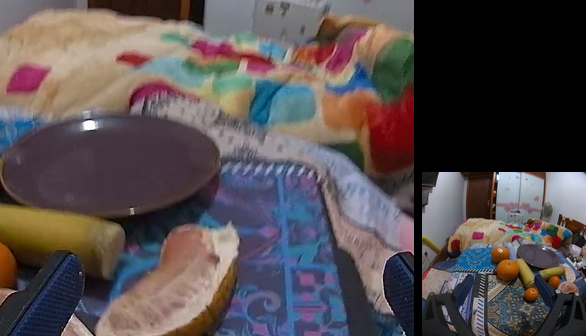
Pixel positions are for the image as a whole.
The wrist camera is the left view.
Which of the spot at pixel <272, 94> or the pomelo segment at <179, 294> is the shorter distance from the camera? the pomelo segment at <179, 294>
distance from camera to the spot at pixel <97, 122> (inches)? 15.0 in
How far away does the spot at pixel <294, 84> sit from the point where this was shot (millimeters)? 671 mm
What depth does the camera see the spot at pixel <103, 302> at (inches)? 7.6 in
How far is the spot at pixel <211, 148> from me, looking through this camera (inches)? 12.8 in
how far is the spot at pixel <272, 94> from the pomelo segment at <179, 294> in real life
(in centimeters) 52.2 cm
